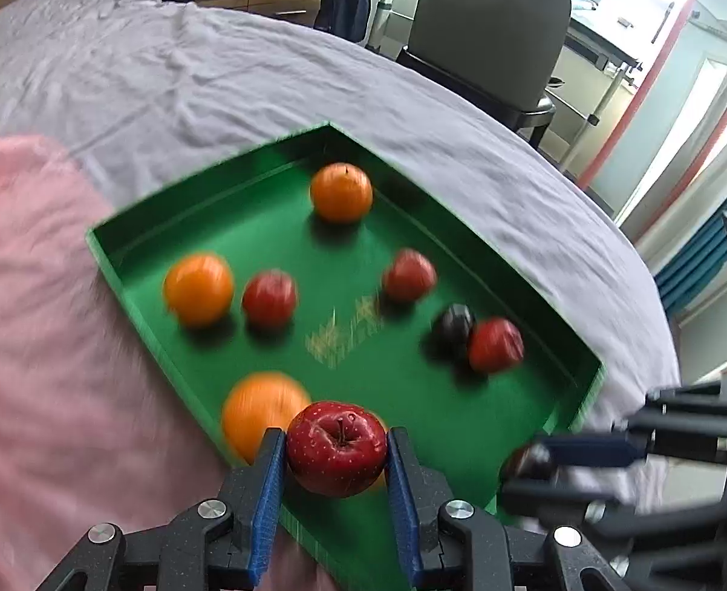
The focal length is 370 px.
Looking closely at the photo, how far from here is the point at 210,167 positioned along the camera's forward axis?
0.243 metres

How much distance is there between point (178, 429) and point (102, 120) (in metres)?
0.355

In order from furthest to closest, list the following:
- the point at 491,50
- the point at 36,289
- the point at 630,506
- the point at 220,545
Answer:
the point at 491,50
the point at 36,289
the point at 630,506
the point at 220,545

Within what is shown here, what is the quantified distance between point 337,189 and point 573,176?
1.578 meters

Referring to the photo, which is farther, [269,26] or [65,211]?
[269,26]

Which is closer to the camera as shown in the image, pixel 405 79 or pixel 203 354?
pixel 203 354

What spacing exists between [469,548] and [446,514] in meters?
0.011

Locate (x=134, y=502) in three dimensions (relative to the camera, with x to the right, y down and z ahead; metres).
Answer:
(-0.112, 0.099, 0.135)

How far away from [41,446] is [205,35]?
627 mm

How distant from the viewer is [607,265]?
0.327 metres

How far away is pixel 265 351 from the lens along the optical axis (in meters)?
0.206

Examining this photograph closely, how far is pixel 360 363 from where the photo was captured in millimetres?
215

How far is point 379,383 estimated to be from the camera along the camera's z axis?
211 mm

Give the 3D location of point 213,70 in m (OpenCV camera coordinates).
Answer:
(-0.183, -0.300, 0.391)

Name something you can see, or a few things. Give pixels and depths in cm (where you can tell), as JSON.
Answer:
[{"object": "green tray", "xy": [137, 274], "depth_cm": 21.4}, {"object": "office chair", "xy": [488, 26]}, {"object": "red apple", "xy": [337, 455], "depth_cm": 9.6}]

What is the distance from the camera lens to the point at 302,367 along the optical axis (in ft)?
0.674

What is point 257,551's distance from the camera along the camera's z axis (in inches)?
2.44

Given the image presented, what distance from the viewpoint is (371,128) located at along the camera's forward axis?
1.152ft
